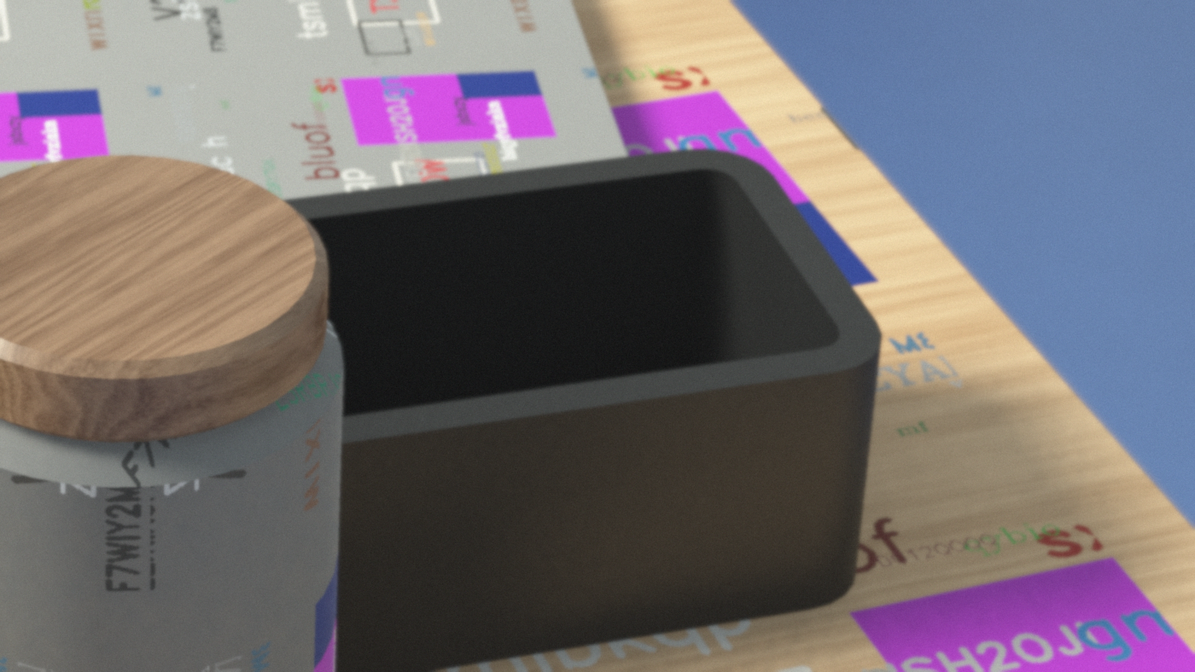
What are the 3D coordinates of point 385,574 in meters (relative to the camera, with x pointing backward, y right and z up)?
(-0.783, -0.039, -0.043)

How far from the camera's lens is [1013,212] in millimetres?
2561

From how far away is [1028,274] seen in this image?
2504mm

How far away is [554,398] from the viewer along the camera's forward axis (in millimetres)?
779

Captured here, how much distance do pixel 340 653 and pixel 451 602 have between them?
22mm

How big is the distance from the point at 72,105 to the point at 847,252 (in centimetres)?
17.3

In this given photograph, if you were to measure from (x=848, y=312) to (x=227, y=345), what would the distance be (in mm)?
186

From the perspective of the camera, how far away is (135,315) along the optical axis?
65.9 centimetres

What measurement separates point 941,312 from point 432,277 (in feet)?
0.415

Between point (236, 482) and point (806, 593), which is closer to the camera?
point (236, 482)

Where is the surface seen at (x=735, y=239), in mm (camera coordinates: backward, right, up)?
(-853, 27, 19)

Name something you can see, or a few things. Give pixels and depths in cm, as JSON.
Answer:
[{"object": "bin", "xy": [599, 460], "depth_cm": 78.5}]

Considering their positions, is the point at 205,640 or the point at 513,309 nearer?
the point at 205,640

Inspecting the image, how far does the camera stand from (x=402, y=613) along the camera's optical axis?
789mm

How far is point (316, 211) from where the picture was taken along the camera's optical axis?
0.829m

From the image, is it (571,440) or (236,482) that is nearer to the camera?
(236,482)

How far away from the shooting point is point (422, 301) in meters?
0.846

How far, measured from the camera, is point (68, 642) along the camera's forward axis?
0.672 m
